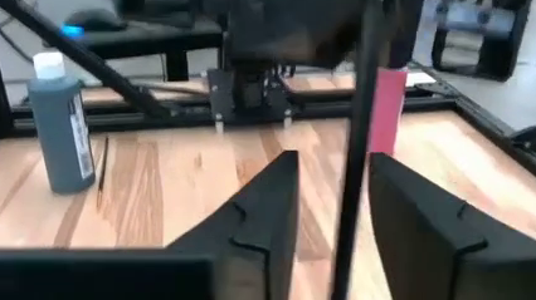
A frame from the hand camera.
Would moving the gripper 50 cm in its pointing direction leave it still before the bottle at 53,88? (yes/no) Answer: No
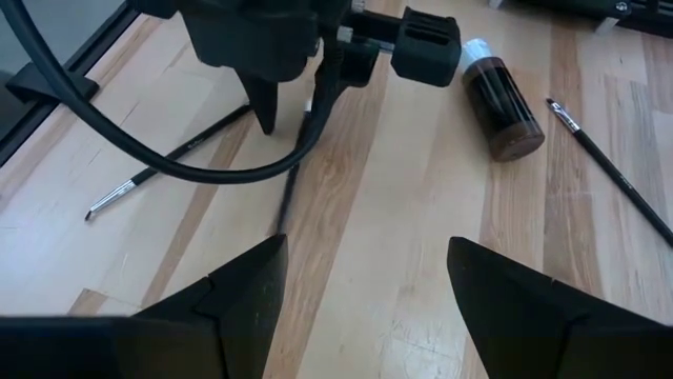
Would moving the gripper 10 cm in its pointing direction leave it still before the white cap at 475,47? (yes/no) Answer: Yes
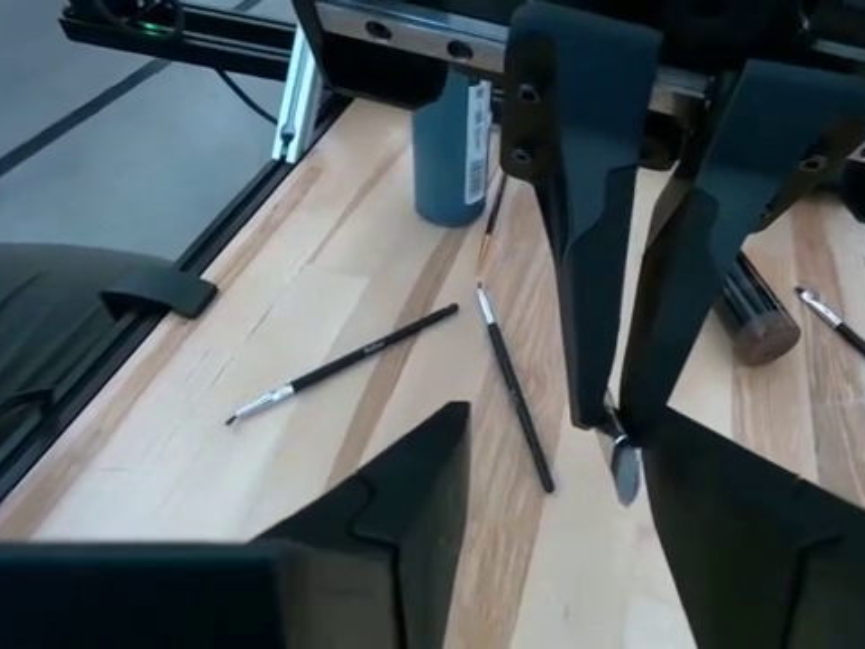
Would moving the gripper 10 cm in its pointing direction leave it still before the dark small cylinder at 757,321? (yes/no) Answer: Yes
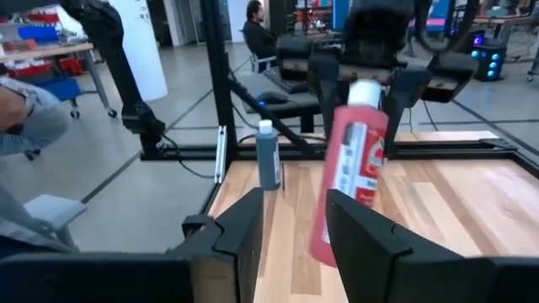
Would moving the gripper 25 cm in its pointing direction leave it still before the red bottle at 354,156? (yes/no) Answer: No
